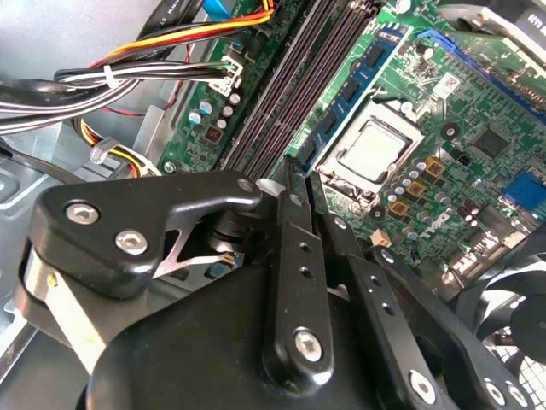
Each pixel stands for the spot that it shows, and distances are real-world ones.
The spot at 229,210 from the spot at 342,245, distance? 4.0 cm.
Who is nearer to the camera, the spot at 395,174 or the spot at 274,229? The spot at 274,229.
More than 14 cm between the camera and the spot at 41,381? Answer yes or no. Yes.
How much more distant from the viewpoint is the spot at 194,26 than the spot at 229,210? 3.5 cm.
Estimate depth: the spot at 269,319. 7.1 cm.
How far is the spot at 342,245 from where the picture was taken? 11.4 cm.
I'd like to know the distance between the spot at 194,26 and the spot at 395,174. 15.9 cm.
